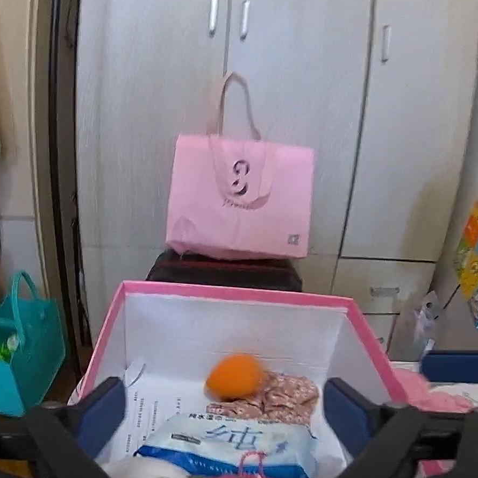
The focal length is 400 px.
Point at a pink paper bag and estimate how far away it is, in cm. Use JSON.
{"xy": [241, 197], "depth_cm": 85.9}
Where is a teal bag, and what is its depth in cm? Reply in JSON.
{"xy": [1, 386], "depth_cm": 82.7}
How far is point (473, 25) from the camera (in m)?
0.749
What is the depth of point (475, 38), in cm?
76.8
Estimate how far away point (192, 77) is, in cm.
83.0
